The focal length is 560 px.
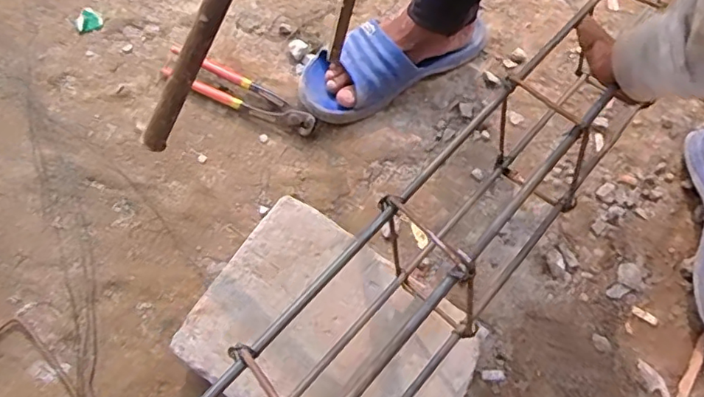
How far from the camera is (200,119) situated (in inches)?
28.34

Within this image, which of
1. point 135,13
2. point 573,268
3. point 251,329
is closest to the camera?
point 251,329

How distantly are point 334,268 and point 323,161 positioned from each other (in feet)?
1.018

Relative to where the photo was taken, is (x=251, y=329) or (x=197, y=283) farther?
(x=197, y=283)

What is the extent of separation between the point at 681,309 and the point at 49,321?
0.726 metres

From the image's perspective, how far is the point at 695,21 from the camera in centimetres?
42.2

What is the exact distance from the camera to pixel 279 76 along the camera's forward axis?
745 millimetres

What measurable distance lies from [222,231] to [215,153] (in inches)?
4.15

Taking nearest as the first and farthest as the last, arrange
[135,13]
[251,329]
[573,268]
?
[251,329], [573,268], [135,13]

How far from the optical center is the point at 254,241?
583mm

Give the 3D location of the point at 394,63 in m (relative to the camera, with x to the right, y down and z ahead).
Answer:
(0.052, -0.171, 0.695)

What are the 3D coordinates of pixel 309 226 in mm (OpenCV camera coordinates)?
(-46, 28, 595)

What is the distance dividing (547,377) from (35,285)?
58.8 centimetres

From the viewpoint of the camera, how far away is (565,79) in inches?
31.50

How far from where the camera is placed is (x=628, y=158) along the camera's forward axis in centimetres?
75.1

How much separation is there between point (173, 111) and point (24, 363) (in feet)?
1.089

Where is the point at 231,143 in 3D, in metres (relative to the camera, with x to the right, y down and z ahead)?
(-0.157, -0.072, 0.711)

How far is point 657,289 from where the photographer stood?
692 millimetres

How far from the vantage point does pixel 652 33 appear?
466 millimetres

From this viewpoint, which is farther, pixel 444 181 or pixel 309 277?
pixel 444 181

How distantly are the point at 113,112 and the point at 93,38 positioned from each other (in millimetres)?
130

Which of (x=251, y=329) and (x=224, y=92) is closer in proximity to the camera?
(x=251, y=329)

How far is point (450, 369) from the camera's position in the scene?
1.827ft
